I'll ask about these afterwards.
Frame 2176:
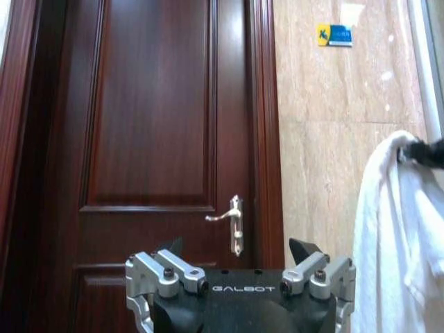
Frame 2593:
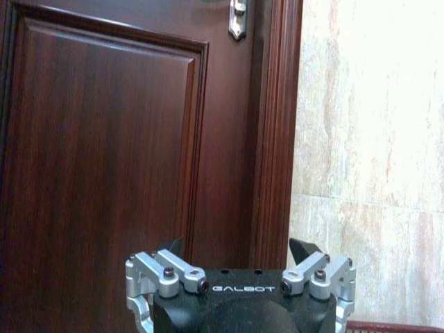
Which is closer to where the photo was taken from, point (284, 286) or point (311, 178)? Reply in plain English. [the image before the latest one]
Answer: Should be point (284, 286).
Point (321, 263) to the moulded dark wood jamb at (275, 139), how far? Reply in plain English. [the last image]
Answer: ~346 mm
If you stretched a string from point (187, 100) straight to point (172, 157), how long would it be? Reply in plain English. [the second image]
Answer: They're about 113 mm apart.
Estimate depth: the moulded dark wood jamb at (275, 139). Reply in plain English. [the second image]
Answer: The depth is 480 mm.
